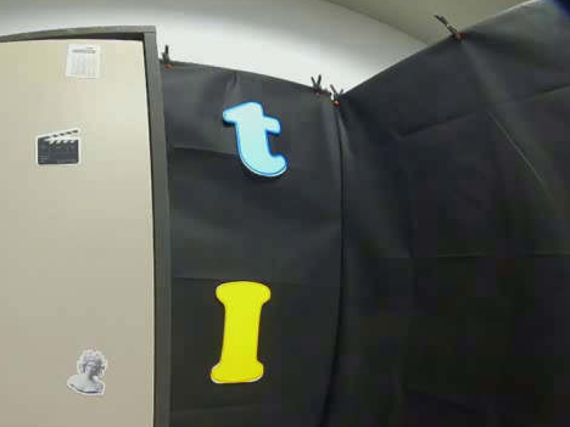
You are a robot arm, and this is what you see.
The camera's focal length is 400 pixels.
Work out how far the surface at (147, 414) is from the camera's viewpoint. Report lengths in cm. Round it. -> 30cm
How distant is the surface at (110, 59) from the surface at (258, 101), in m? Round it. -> 0.85m
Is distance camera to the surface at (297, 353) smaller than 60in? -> yes
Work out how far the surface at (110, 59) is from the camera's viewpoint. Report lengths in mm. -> 381mm
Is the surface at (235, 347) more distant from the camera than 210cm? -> no
